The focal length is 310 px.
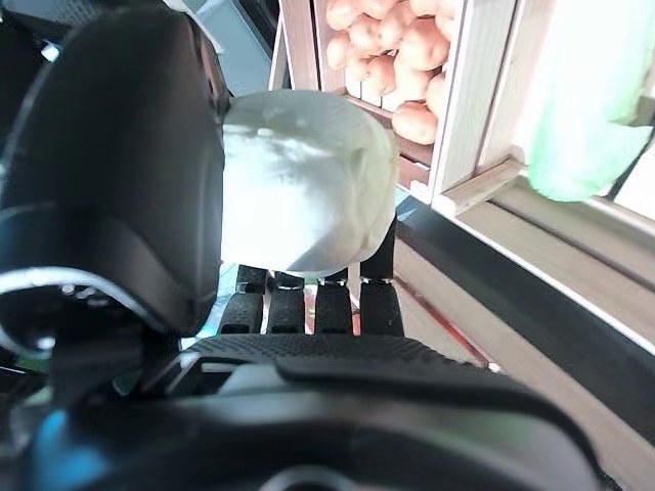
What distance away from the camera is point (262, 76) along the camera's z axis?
159.9 centimetres

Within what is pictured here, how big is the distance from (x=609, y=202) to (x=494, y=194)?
4.76 inches

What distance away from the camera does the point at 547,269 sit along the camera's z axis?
0.34 meters

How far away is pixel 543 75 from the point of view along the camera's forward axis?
0.36 meters

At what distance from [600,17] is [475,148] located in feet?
0.57

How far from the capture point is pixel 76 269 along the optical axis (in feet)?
0.14

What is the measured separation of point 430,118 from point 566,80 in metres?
0.21

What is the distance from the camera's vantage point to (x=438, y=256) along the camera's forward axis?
424 millimetres

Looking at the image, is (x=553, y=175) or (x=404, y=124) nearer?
(x=553, y=175)

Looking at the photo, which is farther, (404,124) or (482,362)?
(404,124)

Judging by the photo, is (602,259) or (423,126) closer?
(602,259)

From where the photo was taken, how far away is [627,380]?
29.1 centimetres

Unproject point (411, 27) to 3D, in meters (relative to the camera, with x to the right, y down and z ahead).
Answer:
(0.155, -0.309, 0.432)

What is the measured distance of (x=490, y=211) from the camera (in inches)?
16.14

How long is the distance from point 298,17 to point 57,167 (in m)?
0.71

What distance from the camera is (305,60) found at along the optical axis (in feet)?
2.16

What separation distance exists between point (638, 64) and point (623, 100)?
32mm

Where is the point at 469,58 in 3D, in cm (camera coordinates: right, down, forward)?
(18.4, -20.6, 33.6)

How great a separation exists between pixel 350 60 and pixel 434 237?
37.6 centimetres

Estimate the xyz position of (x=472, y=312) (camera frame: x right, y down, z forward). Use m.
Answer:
(0.198, 0.077, 0.359)

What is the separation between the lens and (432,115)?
0.49 metres
